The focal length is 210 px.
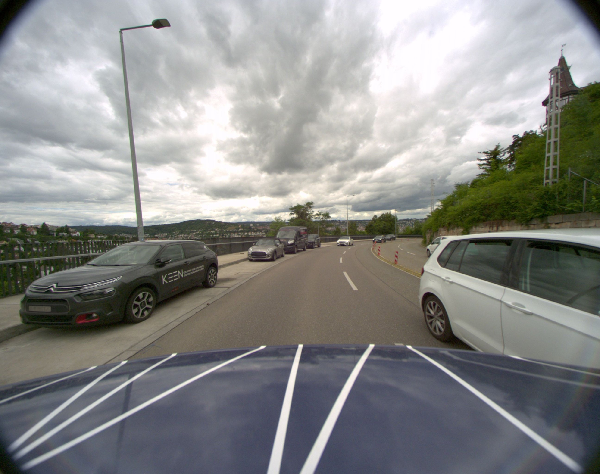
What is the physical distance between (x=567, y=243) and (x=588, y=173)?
3.34m

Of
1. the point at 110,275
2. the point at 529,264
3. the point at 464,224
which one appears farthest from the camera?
the point at 464,224

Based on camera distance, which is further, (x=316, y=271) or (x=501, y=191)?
(x=501, y=191)

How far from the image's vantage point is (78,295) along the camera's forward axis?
3285mm

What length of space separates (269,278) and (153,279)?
470 cm

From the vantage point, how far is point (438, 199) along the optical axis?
879 inches

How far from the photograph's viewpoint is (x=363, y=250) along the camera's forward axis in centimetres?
2366

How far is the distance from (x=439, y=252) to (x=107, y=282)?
18.1 feet

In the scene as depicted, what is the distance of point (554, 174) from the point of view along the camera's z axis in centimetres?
1049

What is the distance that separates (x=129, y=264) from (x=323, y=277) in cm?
630

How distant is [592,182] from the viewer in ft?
29.0

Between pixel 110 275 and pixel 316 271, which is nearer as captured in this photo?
pixel 110 275

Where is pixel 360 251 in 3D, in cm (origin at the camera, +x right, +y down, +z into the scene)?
(643, 127, 2272)

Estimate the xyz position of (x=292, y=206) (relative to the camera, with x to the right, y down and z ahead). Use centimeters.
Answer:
(-192, -726, 4695)

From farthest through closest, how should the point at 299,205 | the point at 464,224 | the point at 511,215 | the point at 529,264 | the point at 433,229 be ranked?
the point at 299,205 → the point at 433,229 → the point at 464,224 → the point at 511,215 → the point at 529,264

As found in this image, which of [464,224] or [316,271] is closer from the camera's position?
[316,271]

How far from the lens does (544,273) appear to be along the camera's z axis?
9.29 feet

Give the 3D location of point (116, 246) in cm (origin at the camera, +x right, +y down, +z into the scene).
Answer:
(-707, 26, 807)

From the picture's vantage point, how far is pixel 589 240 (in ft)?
27.0

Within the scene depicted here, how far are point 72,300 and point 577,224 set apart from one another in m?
15.9

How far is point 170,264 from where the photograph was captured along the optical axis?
514 centimetres

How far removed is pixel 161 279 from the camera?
4416 millimetres

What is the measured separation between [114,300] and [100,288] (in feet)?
0.98
